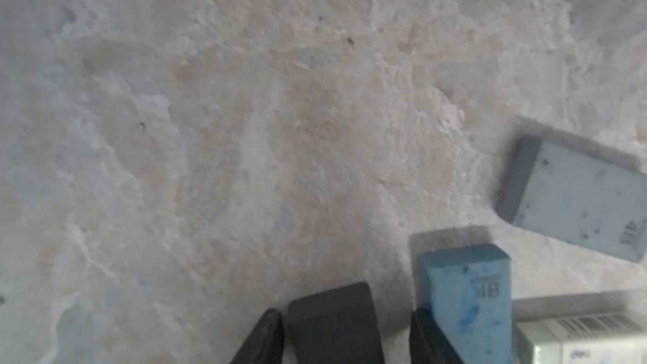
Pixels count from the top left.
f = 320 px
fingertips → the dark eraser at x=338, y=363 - 1.0cm
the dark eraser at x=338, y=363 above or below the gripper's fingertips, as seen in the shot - below
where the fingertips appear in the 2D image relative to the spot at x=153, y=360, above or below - above
